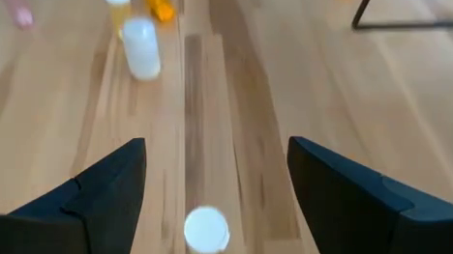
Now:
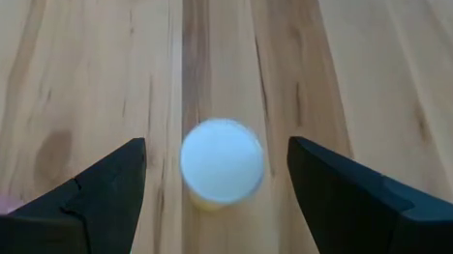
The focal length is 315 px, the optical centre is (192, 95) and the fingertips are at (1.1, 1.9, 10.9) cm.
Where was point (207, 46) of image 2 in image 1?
[202, 153]
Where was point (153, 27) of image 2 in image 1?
[165, 138]
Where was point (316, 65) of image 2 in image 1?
[274, 163]
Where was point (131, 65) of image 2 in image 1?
[151, 166]
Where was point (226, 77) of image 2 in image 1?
[214, 175]
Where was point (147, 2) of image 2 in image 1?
[161, 120]
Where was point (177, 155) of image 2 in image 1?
[182, 230]
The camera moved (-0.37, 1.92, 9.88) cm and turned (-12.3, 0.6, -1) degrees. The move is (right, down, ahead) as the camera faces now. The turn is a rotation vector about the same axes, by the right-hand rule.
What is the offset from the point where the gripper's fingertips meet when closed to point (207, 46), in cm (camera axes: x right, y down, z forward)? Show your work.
Same point in image 1: (202, 153)
Lens distortion: small
Without the rotation = (202, 153) rotated by (12.3, -0.6, 1) degrees = (198, 85)
Shift in y = 85 - 46 = 39 px
Pixels from centre = 85 - 95 = -10 px
Depth = (focal length * move down - pixels from centre * move ahead) / shift = (315 * 1.92 - (-10) * 9.88) / 39 = (604.8 - (-98.8)) / 39 = 703.6 / 39 = 18.0 cm
Right of the camera = (x - centre x) * depth / focal length = (207 - 192) * 18.0 / 315 = 0.9 cm
Down from the camera = (y - centre y) * depth / focal length = (46 - 95) * 18.0 / 315 = -2.8 cm
From the fingertips = (right, down, depth) - fingertips = (0.9, -2.8, 18.0) - (1.1, 1.9, 10.9) = (-0.2, -4.7, 7.1) cm
Between the fingers? no
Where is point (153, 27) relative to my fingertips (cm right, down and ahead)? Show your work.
Same point in image 1: (165, 138)
Lens distortion: small
Without the rotation = (165, 138) rotated by (12.3, -0.6, 1) degrees = (162, 70)
Shift in y = 70 - 27 = 43 px
Pixels from centre = 70 - 95 = -25 px
Depth = (focal length * move down - pixels from centre * move ahead) / shift = (315 * 1.92 - (-25) * 9.88) / 43 = (604.8 - (-247)) / 43 = 851.8 / 43 = 19.8 cm
Right of the camera = (x - centre x) * depth / focal length = (153 - 192) * 19.8 / 315 = -2.5 cm
Down from the camera = (y - centre y) * depth / focal length = (27 - 95) * 19.8 / 315 = -4.3 cm
From the fingertips = (right, down, depth) - fingertips = (-2.5, -4.3, 19.8) - (1.1, 1.9, 10.9) = (-3.6, -6.2, 8.9) cm
Between the fingers? no
